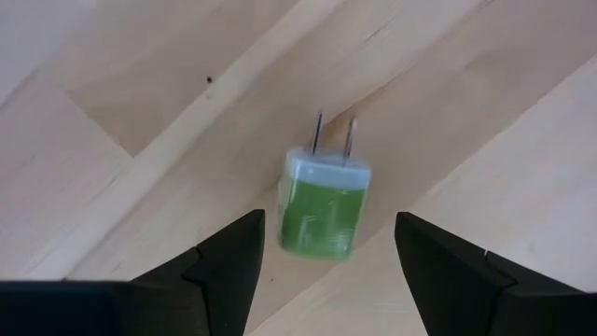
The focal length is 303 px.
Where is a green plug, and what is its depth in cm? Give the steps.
Location: (324, 207)
Endpoints: (282, 175), (366, 197)
Size in the image = sqrt((366 - 282)**2 + (197 - 175)**2) = 87 px
Physical size ~ 3.2 cm
Depth = focal length * physical size / size in the image = 303 * 3.2 / 87 = 11.1 cm
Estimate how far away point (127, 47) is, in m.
0.12
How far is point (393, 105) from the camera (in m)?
0.13
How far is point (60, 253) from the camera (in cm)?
13.2
